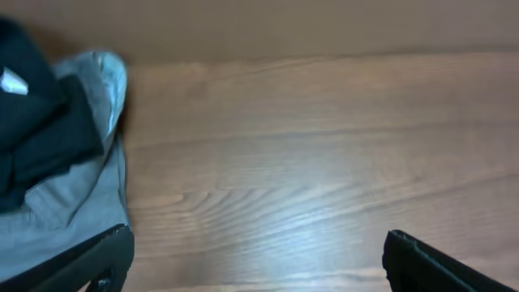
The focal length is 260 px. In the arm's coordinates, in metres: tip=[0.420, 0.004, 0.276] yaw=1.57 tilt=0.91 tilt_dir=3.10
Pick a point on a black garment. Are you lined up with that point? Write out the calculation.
Black garment: pixel (63, 144)
Going straight down, the gripper lands at: (247, 265)
Gap right in the image ≈ -0.216 m
Gap up in the image ≈ 0.120 m
Image right, in the arm's axes = (cos(yaw), sin(yaw)) = (cos(1.57), sin(1.57)) = (0.001, 1.000)
Image up, in the arm's axes = (-sin(yaw), cos(yaw)) = (-1.000, 0.001)
Move = gap right * image right + gap up * image up = -0.216 * (0.001, 1.000) + 0.120 * (-1.000, 0.001) = (-0.120, -0.216) m
Goal = tip + move = (0.420, 0.004) + (-0.120, -0.216) = (0.300, -0.212) m
Distance to move = sqrt((-0.120)^2 + (-0.216)^2) = 0.247 m
Lined up (within 0.02 m)? 0.247 >= 0.02, so no
